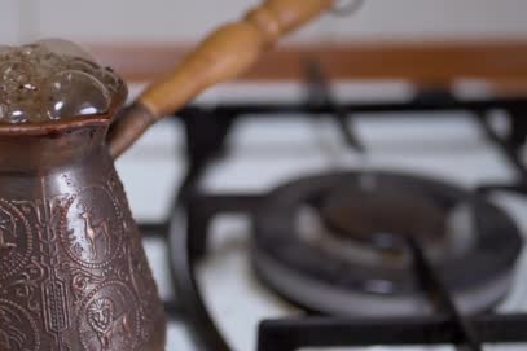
Could you check which is nearer to the camera, the pot rim at pixel [18, 127] or the burner cap at pixel [370, 236]?
The pot rim.

What's the end-to-end length of the burner cap at pixel [370, 236]?
11.5 cm.

Find the depth of the pot neck at pixel [21, 149].
40.9 cm.

